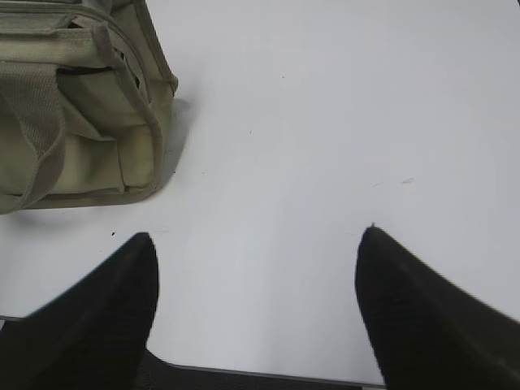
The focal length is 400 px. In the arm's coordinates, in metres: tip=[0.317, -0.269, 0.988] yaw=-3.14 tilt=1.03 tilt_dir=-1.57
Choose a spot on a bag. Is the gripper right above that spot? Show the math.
Bag: at (82, 106)
Spot straight below the gripper: (253, 379)
Gap right in the image: about -0.133 m
Gap up in the image: about 0.180 m
Image right, in the arm's axes = (cos(yaw), sin(yaw)) = (cos(-3.14), sin(-3.14)) = (-1.000, -0.002)
Image up, in the arm's axes = (-sin(yaw), cos(yaw)) = (0.002, -1.000)
Move = gap right * image right + gap up * image up = -0.133 * (-1.000, -0.002) + 0.180 * (0.002, -1.000) = (0.133, -0.180) m
New position = tip + move = (0.317, -0.269) + (0.133, -0.180) = (0.450, -0.449) m
Length of the move = sqrt(0.133^2 + (-0.180)^2) = 0.224 m
Lined up (within 0.02 m)? 0.224 >= 0.02, so no
